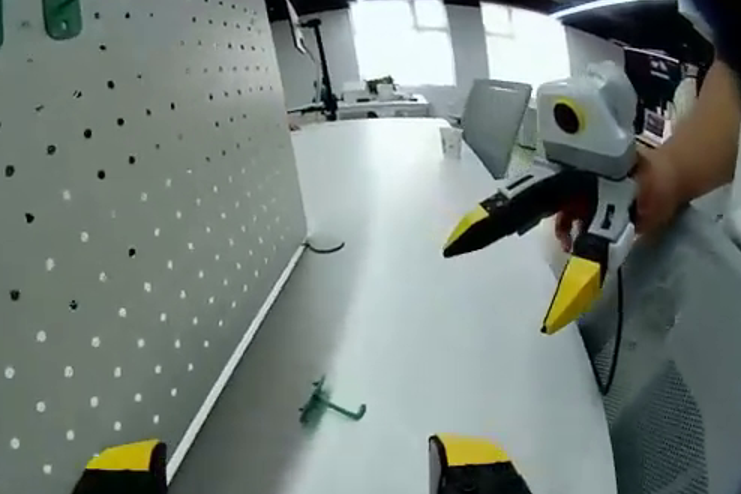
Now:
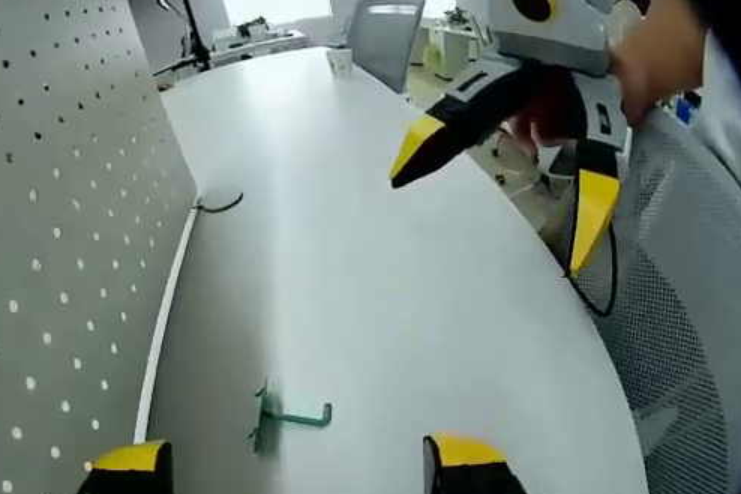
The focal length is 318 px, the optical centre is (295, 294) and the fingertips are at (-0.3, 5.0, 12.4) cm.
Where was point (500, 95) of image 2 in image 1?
[536, 193]
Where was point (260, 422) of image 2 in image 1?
[310, 402]
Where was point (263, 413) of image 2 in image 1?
[315, 397]
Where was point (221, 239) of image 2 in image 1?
[318, 274]
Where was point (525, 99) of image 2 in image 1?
[562, 200]
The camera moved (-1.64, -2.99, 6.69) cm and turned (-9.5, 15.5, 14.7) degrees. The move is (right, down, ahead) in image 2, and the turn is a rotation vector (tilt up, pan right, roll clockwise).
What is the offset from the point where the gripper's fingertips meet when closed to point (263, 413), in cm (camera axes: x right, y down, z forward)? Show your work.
In image 1: (315, 397)
Lens distortion: small
With the camera's turn undone = (315, 397) rotated by (9.5, -15.5, -14.7) degrees = (248, 345)
Parallax in y = 345 - 413 = -68 px
Pixels from centre = 345 - 294 = 51 px
Depth = (focal length * move down - pixels from centre * move ahead) / parallax = (318 * (-2.99) - 51 * 6.69) / (-68) = (-950.82 - 341.19) / (-68) = -1292.01 / (-68) = 19.0 cm
Right of the camera ~ -2.0 cm
Down from the camera ~ 7.5 cm
Offset = (right, down, depth) - fingertips = (-2.0, 7.5, 19.0) - (-0.3, 5.0, 12.4) = (-1.7, 2.5, 6.6) cm
Between the fingers? no
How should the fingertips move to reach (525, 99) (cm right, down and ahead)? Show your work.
In image 1: (562, 200)
Lens distortion: significant, but it mostly cancels in the depth
With the camera's turn undone = (562, 200) rotated by (9.5, -15.5, -14.7) degrees = (420, 109)
Parallax in x = 420 - 525 = -105 px
Pixels from centre = 420 - 295 = 125 px
Depth = (focal length * move right - pixels from centre * move ahead) / parallax = (318 * (-1.64) - 125 * 6.69) / (-105) = (-521.52 - 836.25) / (-105) = -1357.77 / (-105) = 12.9 cm
Right of the camera ~ 14.3 cm
Down from the camera ~ -12.1 cm
Offset = (right, down, depth) - fingertips = (14.3, -12.1, 12.9) - (-0.3, 5.0, 12.4) = (14.6, -17.1, 0.5) cm
Between the fingers? no
